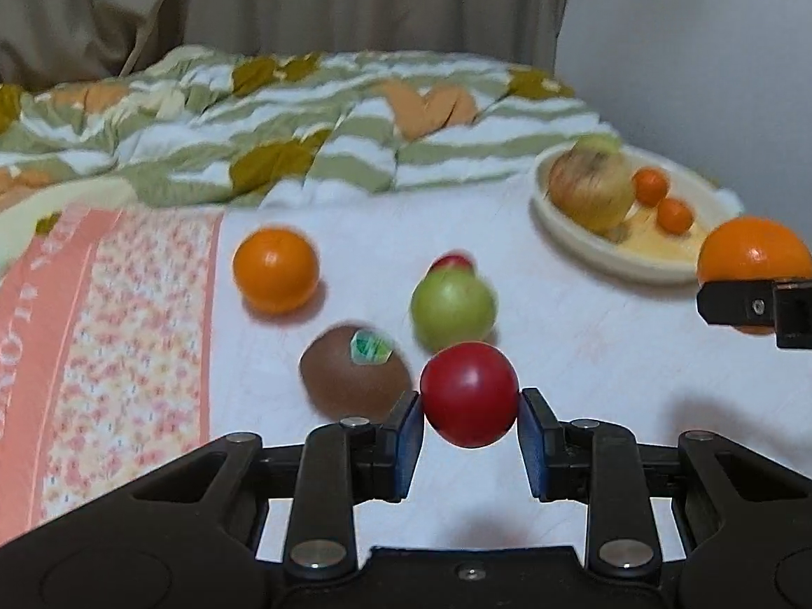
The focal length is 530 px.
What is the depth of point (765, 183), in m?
0.899
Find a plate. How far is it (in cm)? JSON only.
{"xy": [715, 206], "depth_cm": 47.0}
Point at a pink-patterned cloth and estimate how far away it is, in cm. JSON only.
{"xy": [85, 370], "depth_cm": 26.6}
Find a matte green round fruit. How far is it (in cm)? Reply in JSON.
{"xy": [451, 304], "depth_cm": 30.2}
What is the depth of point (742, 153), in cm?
93.8
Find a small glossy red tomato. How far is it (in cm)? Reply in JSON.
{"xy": [470, 386], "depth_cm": 14.4}
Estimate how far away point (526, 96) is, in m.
1.155
